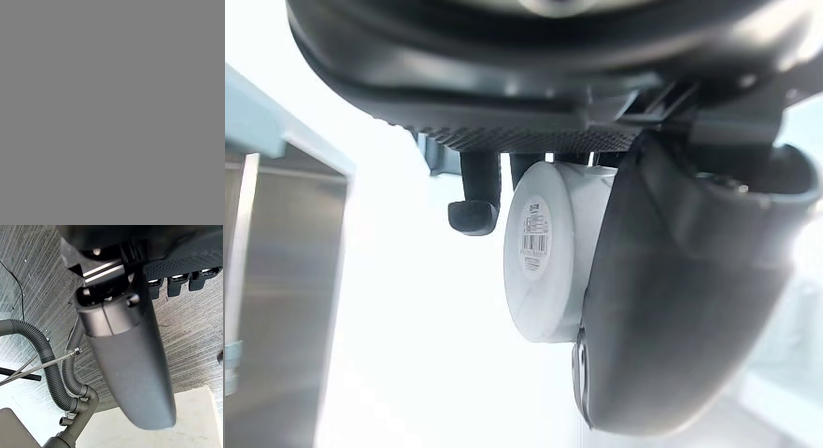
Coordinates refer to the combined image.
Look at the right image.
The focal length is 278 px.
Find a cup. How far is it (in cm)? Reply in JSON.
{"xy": [543, 300], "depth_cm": 8.6}
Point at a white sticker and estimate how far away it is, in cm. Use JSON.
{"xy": [537, 239], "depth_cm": 9.0}
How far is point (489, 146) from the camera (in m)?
0.082
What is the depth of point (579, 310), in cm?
7.9
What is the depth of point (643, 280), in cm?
5.5
